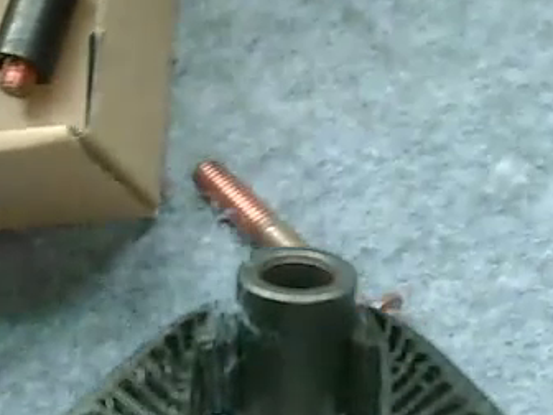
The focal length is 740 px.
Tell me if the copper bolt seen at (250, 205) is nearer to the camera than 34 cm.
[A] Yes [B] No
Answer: A
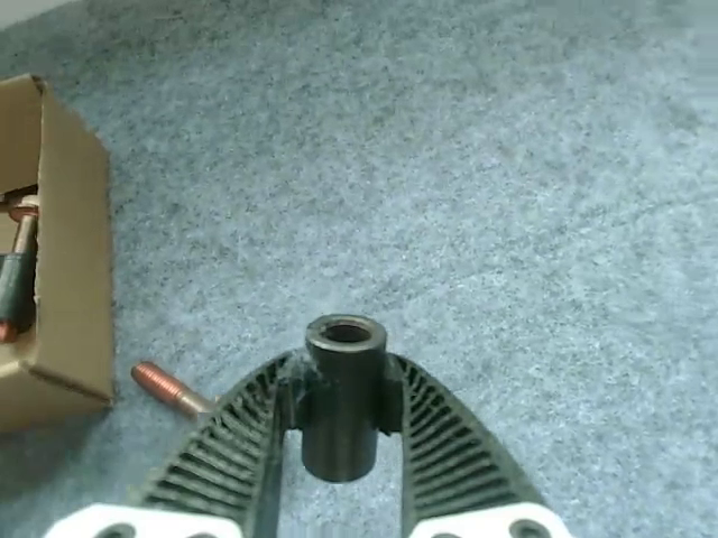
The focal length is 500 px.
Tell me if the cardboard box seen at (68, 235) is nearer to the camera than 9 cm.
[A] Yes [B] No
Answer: B
